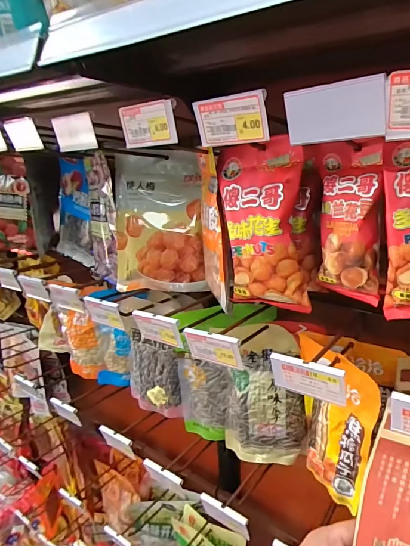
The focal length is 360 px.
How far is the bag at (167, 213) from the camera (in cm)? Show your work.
Edges: (169, 151), (176, 292)
Actual size: about 23.6 cm
Size in the image = sqrt((176 - 169)^2 + (292 - 151)^2) = 141 px
Distance from the camera = focal length * actual size / size in the image = 360 * 23.6 / 141 = 60.3 cm
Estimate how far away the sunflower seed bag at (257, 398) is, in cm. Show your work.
Edges: (265, 324), (265, 464)
Actual size: about 22.8 cm
Size in the image = 464 - 324 = 140 px
Distance from the camera = focal length * actual size / size in the image = 360 * 22.8 / 140 = 58.6 cm
